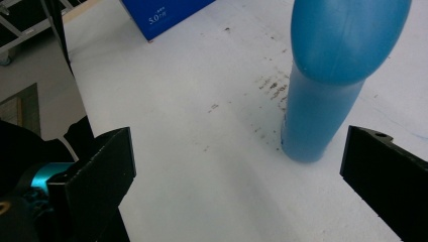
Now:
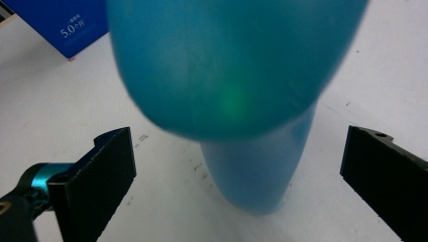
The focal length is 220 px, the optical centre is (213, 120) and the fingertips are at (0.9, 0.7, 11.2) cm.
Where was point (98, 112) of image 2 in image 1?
[177, 84]
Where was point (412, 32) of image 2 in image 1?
out of view
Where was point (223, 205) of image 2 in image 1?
[275, 155]
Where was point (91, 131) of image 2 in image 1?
[172, 98]
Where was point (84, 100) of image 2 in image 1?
[164, 74]
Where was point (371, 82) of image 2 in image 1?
[397, 81]
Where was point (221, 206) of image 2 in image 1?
[273, 156]
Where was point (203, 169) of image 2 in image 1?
[262, 132]
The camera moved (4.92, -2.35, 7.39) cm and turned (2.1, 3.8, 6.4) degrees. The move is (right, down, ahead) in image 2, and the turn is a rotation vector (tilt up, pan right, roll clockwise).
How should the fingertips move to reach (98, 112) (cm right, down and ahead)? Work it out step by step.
Same point in image 1: (177, 84)
Lens distortion: small
Without the rotation = (177, 84) rotated by (-2.1, -3.8, -6.4) degrees = (159, 97)
Parallax in x = 159 - 98 = 61 px
Pixels from centre = 159 - 213 = -54 px
Depth = (focal length * move right - pixels from centre * move ahead) / parallax = (220 * 4.92 - (-54) * 7.39) / 61 = (1082.4 - (-399.06)) / 61 = 1481.46 / 61 = 24.3 cm
Right of the camera = (x - centre x) * depth / focal length = (98 - 213) * 24.3 / 220 = -12.7 cm
Down from the camera = (y - centre y) * depth / focal length = (112 - 120) * 24.3 / 220 = -0.9 cm
From the fingertips = (right, down, depth) - fingertips = (-12.7, -0.9, 24.3) - (0.9, 0.7, 11.2) = (-13.6, -1.6, 13.1) cm
Between the fingers? no
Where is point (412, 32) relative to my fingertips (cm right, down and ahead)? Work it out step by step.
Same point in image 1: out of view, so can't triangulate
Depth by eye ≈ 20.1 cm
Right of the camera = (x - centre x) * depth / focal length = (412 - 213) * 20.1 / 220 = 18.2 cm
Down from the camera = (y - centre y) * depth / focal length = (32 - 120) * 20.1 / 220 = -8.0 cm
From the fingertips = (right, down, depth) - fingertips = (18.2, -8.0, 20.1) - (0.9, 0.7, 11.2) = (17.3, -8.7, 8.9) cm
Between the fingers? no
